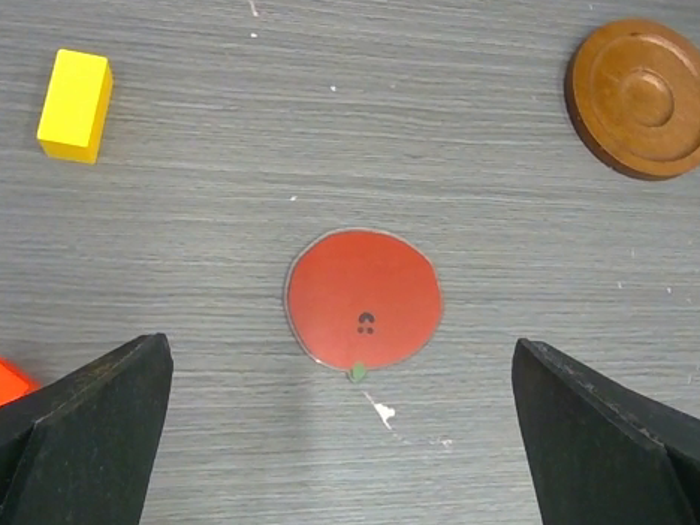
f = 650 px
The smiley coaster at 362,286 and the orange-tan coaster at 639,84: which is further from the camera? -> the orange-tan coaster
How wide should I open the fingers to get around the smiley coaster at 362,286? -> approximately 8.7 cm
What's the end-to-end length of the yellow block at 75,103? -> approximately 5.5 cm
